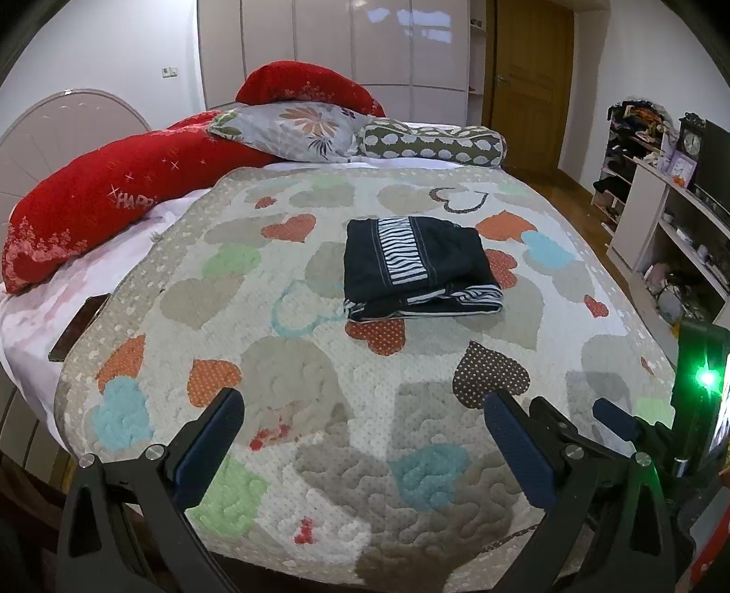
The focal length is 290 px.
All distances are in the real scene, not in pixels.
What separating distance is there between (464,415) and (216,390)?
0.219 metres

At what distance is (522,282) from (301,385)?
0.946 ft

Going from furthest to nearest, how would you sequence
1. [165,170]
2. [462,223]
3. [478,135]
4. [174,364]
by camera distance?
[478,135] → [165,170] → [462,223] → [174,364]

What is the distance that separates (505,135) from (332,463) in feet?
10.000

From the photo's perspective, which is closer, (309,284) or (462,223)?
(309,284)

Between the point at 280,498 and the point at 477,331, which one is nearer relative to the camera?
the point at 280,498

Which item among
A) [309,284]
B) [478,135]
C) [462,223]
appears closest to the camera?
[309,284]

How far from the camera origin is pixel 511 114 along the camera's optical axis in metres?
2.095

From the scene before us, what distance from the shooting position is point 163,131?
57.0cm

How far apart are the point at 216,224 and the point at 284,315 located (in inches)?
12.03

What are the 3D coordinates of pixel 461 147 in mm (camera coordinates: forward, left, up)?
(669, -263, 409)

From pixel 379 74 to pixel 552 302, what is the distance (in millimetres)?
2094

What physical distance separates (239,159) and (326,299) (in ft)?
1.982

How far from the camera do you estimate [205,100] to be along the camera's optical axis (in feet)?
5.599

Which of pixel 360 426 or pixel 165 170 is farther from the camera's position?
pixel 165 170

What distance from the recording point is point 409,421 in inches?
8.18

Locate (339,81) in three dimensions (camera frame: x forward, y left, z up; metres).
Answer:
(0.761, 0.083, 0.730)

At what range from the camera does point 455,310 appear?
0.288 m

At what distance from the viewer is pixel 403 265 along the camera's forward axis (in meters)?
0.272

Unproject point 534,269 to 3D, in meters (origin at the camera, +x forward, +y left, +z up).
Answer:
(0.344, -0.234, 0.039)

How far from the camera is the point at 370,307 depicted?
0.272 metres

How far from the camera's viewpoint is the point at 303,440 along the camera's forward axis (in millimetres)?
198

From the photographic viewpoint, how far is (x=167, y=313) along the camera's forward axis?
11.97 inches
